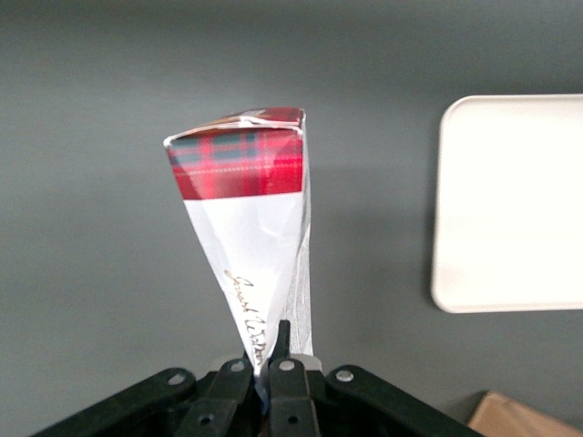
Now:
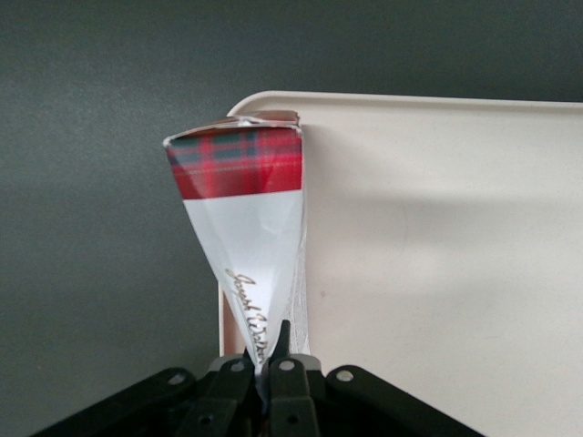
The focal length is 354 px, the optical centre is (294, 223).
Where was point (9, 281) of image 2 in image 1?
[324, 203]
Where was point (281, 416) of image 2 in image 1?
on the gripper
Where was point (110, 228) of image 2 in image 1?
[379, 172]
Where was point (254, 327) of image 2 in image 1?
moved
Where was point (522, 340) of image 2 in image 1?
out of view
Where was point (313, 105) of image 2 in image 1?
[489, 101]
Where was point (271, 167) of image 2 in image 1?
moved
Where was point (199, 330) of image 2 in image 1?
[422, 228]
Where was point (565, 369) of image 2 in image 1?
out of view
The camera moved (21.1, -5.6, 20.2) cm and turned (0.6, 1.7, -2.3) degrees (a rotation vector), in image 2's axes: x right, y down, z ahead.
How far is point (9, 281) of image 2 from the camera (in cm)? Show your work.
In image 1: (324, 203)
Lens distortion: small
Corrected for the turn = (324, 203) rotated by (-0.6, -1.7, 2.3) degrees = (314, 208)
Shift in x = 314 - 9 = 305 px
Pixels from centre = 314 - 294 = 20 px
Depth = (focal length × move right - pixels from centre × move ahead) / shift = (354 × 21.1 - 20 × 20.2) / 305 = (7469.4 - 404) / 305 = 7065.4 / 305 = 23.2 cm
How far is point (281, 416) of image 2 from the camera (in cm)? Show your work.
In image 1: it moves with the camera, so can't triangulate
Depth ≈ 8.5 cm
